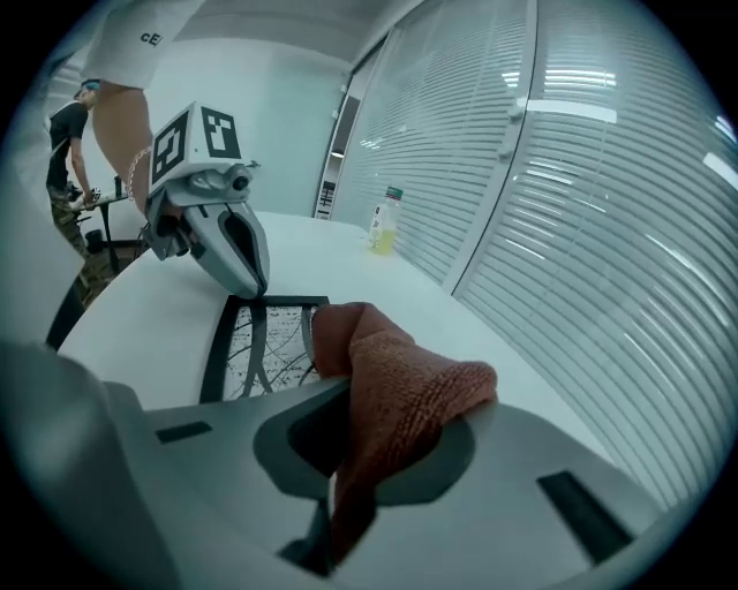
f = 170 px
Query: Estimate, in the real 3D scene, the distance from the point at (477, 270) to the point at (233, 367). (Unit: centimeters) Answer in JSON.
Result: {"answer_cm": 42.5}
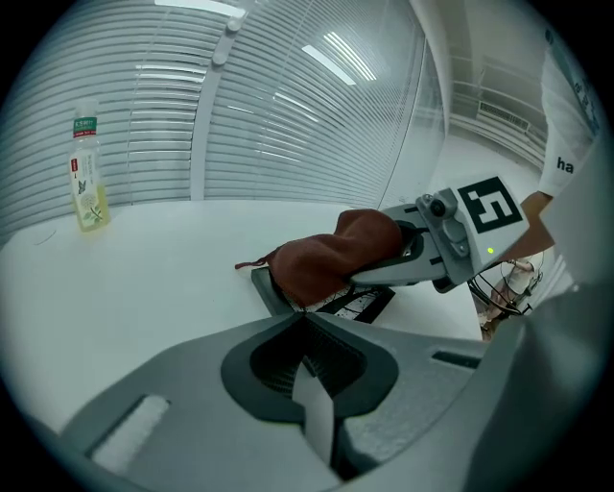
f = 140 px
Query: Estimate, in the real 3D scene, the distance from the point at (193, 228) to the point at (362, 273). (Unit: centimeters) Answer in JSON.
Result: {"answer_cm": 26.5}
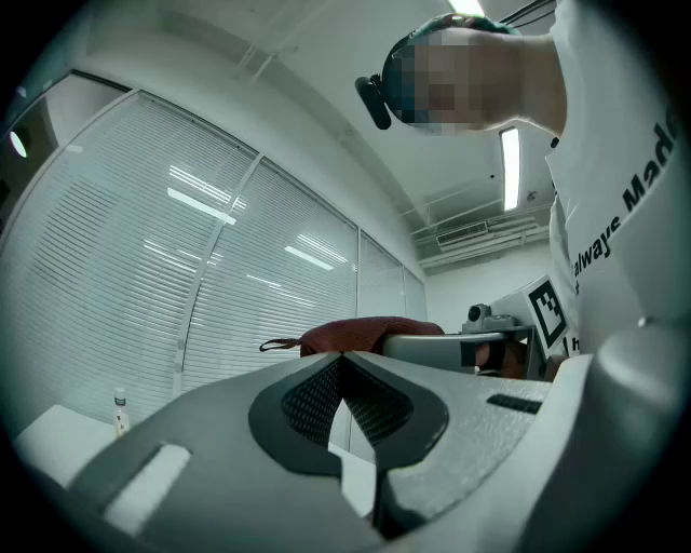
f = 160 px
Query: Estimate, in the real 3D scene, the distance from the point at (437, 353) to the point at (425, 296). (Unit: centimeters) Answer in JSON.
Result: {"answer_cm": 296.2}
